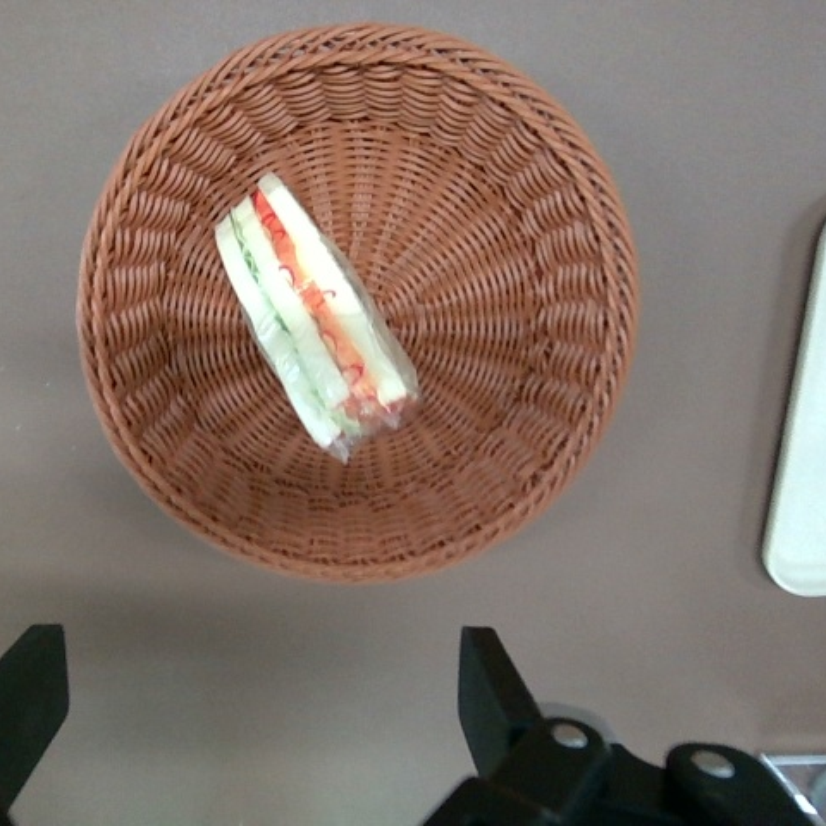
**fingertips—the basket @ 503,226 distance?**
About 0.288 m.

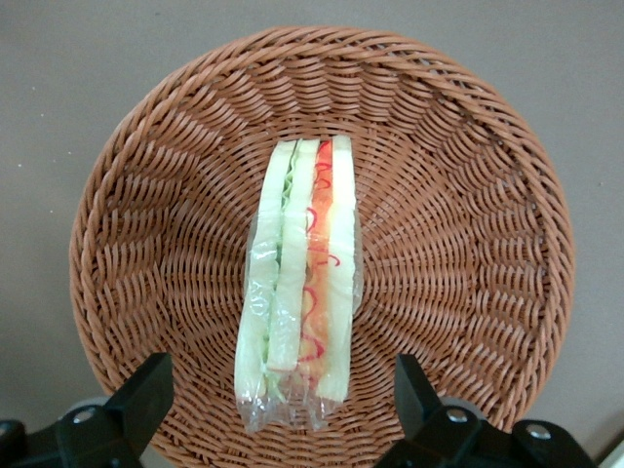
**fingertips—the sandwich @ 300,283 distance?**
About 0.034 m.

